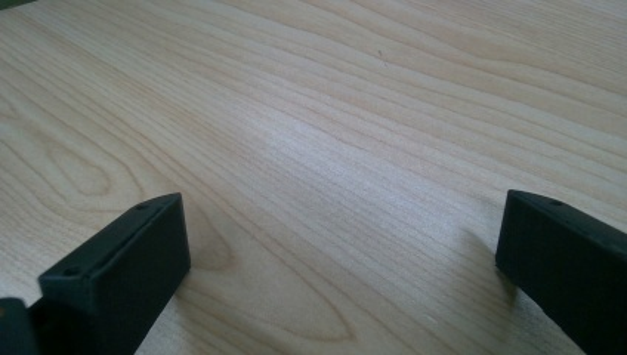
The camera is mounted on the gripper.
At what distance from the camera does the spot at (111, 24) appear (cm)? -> 14.7
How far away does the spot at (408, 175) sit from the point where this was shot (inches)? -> 4.3
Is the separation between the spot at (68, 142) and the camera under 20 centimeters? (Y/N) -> Y
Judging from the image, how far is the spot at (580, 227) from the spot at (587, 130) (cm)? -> 8.1
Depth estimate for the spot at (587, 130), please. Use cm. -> 11.9
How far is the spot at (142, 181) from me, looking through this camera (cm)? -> 10.8
